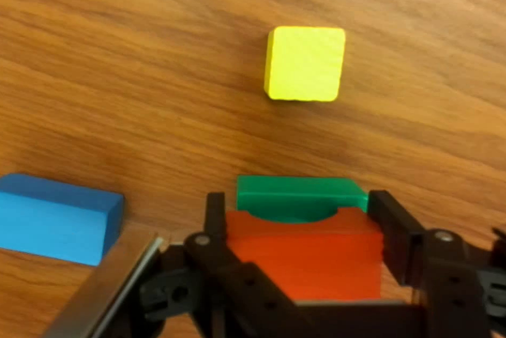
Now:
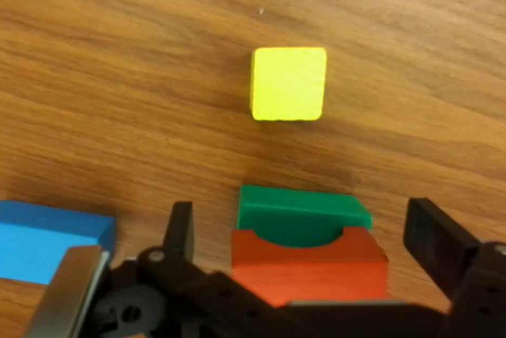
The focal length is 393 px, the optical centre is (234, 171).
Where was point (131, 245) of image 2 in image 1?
[138, 224]
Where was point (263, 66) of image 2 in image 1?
[281, 45]
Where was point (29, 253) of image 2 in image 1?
[38, 225]
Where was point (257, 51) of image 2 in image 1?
[276, 29]
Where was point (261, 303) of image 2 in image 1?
on the gripper
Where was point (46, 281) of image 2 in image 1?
[55, 257]
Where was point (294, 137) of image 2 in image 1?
[306, 121]
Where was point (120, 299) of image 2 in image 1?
on the gripper
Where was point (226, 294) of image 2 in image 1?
on the gripper
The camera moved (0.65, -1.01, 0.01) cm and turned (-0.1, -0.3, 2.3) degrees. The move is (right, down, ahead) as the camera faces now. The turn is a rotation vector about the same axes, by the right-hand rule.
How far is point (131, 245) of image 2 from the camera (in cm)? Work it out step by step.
Same point in image 1: (138, 224)
Lens distortion: small
With the camera's turn undone = (138, 224) rotated by (0.1, 0.3, -2.3) degrees = (142, 227)
Shift in y = 227 − 245 = -18 px
Pixels from centre = 227 − 171 = 56 px
Depth = (focal length × move down − pixels from centre × move ahead) ÷ shift = (393 × (-1.01) − 56 × 0.01) ÷ (-18) = (-396.93 − 0.56) ÷ (-18) = -397.49 ÷ (-18) = 22.1 cm
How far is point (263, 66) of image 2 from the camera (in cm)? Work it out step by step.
Same point in image 1: (281, 45)
Lens distortion: small
With the camera's turn undone = (281, 45) rotated by (0.1, 0.3, -2.3) degrees = (278, 42)
Shift in y = 42 − 66 = -24 px
Pixels from centre = 42 − 171 = -129 px
Depth = (focal length × move down − pixels from centre × move ahead) ÷ shift = (393 × (-1.01) − (-129) × 0.01) ÷ (-24) = (-396.93 − (-1.29)) ÷ (-24) = -395.64 ÷ (-24) = 16.5 cm
